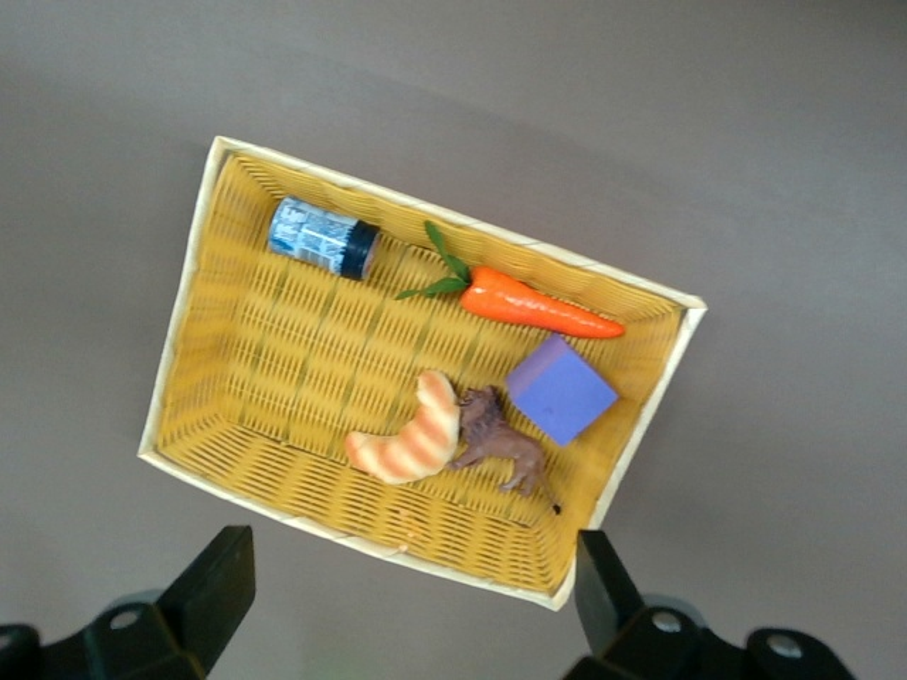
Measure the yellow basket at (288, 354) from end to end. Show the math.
True span ≈ 38.3 cm
Edges: (176, 302), (631, 458)
Span in pixels = √((631 − 176)² + (458 − 302)²) = 481 px
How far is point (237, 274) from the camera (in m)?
0.47
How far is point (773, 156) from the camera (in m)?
0.45
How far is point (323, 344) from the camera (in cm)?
49.6
